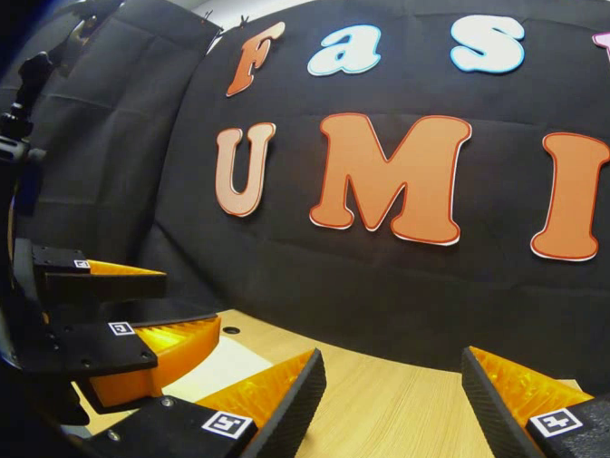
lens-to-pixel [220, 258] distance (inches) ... 37.9
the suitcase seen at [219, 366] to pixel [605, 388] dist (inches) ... 39.9
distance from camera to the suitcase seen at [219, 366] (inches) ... 24.4
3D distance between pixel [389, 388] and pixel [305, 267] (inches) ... 16.3
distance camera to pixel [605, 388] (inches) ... 12.9
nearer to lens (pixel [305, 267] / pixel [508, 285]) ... pixel [508, 285]
